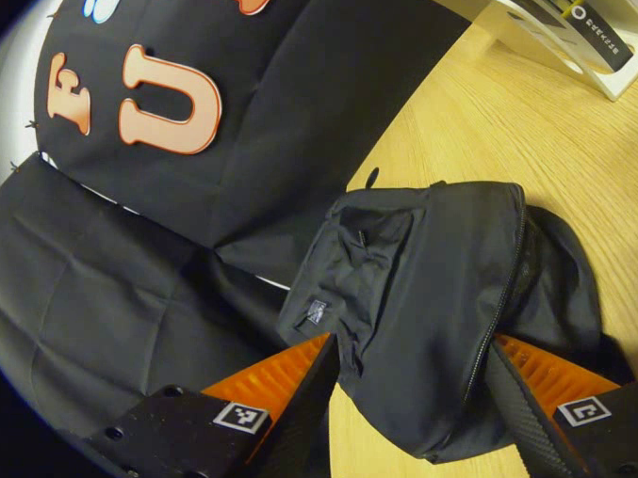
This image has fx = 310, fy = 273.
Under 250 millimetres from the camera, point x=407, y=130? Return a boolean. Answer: False
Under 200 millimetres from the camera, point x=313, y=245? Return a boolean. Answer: False
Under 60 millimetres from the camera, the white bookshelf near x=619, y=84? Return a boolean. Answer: False
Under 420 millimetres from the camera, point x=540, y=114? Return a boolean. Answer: True
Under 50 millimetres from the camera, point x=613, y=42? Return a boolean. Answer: False
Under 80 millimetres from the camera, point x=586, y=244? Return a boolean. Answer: False
